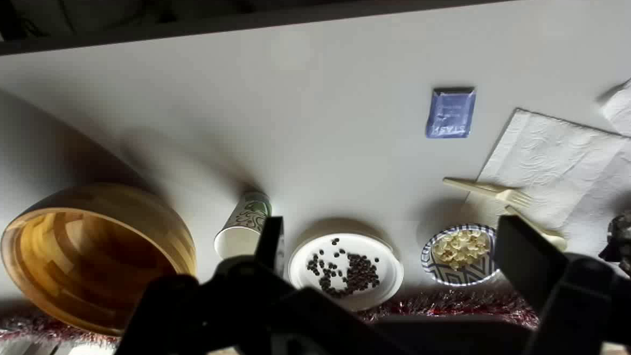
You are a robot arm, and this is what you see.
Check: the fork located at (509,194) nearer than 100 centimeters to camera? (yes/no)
yes
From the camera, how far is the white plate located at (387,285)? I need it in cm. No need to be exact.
79 centimeters
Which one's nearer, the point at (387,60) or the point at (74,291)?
the point at (387,60)
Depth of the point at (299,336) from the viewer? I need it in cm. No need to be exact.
9 centimeters
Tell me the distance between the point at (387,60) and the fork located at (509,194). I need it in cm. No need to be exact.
31 centimeters
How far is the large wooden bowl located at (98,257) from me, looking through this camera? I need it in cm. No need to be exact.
78 centimeters
